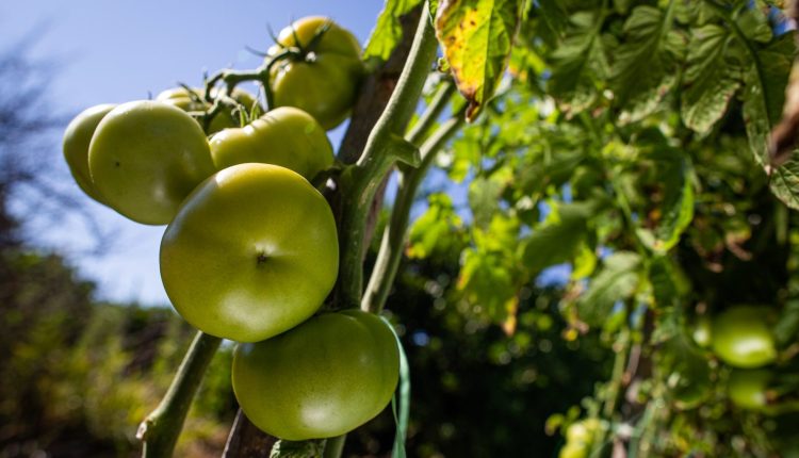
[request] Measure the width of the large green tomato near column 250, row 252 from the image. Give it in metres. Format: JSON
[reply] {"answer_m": 0.072}
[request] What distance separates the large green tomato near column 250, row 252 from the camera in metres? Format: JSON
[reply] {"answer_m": 0.278}
